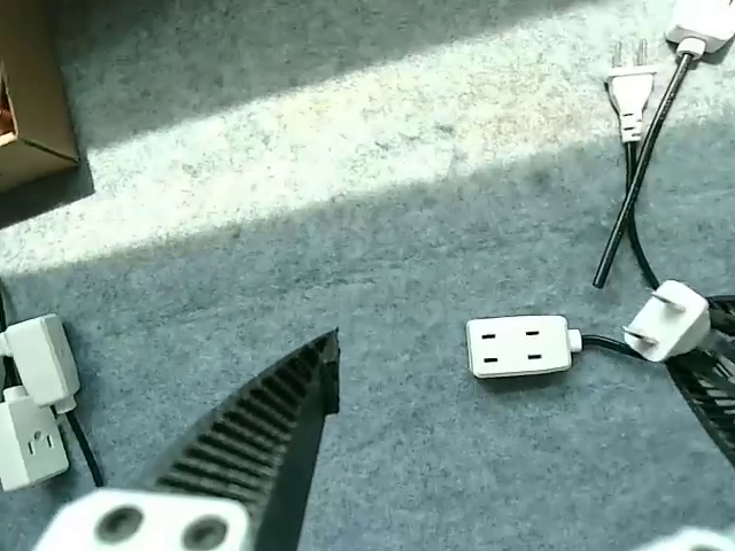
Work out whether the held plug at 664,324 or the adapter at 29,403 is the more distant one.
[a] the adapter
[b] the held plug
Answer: [a]
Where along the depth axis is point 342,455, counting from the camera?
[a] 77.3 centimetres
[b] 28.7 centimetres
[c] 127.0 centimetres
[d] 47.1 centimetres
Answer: [b]
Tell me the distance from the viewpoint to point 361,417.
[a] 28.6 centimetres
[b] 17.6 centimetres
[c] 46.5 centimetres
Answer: [a]
